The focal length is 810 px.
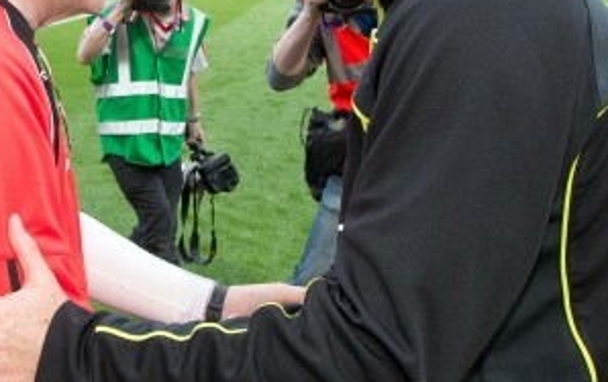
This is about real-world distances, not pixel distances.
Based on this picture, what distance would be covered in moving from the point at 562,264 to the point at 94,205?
18.8 ft

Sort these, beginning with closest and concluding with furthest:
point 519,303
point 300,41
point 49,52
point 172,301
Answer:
1. point 519,303
2. point 172,301
3. point 300,41
4. point 49,52

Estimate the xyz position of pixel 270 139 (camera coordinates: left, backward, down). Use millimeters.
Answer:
(368, -8698, -553)

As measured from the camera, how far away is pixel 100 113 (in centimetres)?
487

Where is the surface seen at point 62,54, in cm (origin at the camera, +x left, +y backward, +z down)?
(430, -1391, -242)

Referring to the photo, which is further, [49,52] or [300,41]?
[49,52]

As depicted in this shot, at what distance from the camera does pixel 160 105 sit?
4.85 meters

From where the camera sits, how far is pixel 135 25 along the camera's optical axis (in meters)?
4.94

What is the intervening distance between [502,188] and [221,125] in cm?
817

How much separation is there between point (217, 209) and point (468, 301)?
5.53 metres

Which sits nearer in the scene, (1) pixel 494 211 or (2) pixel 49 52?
(1) pixel 494 211

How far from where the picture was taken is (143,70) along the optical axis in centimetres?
487

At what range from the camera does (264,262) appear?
5.51 meters

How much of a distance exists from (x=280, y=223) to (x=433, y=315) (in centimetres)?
513

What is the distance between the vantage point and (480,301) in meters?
1.19

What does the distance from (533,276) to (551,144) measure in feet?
0.89

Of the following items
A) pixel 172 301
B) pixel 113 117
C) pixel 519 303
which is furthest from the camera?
pixel 113 117

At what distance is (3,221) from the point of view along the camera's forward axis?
1232mm

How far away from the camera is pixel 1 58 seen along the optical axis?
4.23 feet

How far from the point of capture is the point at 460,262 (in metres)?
1.16

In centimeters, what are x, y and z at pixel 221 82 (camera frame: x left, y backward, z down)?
(120, -1163, -158)

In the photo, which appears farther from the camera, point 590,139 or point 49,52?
point 49,52

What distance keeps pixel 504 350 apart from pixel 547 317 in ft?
0.30
